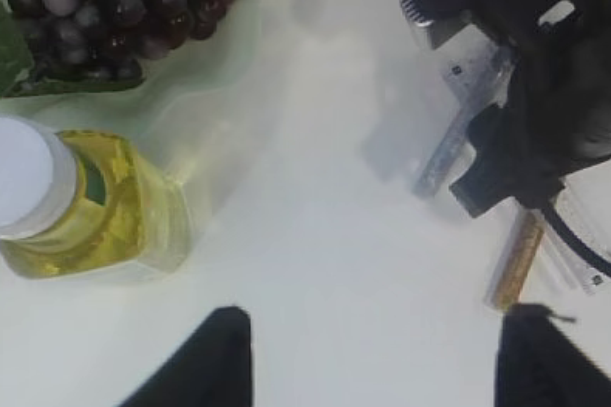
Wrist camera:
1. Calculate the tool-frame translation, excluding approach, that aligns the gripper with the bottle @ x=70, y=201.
You'd move 10.5 cm left and 3.8 cm down.
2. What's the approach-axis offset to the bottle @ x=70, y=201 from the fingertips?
14.3 cm or so.
